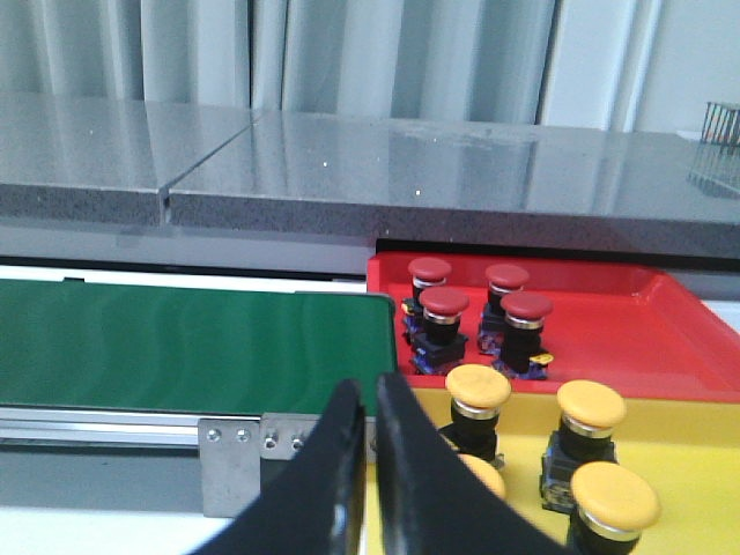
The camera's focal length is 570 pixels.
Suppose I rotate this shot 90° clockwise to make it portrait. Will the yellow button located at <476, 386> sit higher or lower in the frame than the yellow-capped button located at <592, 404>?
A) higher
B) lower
A) higher
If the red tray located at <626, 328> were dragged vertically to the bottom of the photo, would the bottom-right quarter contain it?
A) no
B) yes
B) yes
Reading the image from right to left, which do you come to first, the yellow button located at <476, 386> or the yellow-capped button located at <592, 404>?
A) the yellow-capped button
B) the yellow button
A) the yellow-capped button
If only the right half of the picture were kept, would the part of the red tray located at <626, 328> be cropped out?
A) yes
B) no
B) no
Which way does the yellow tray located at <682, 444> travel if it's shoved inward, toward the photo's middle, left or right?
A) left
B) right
A) left
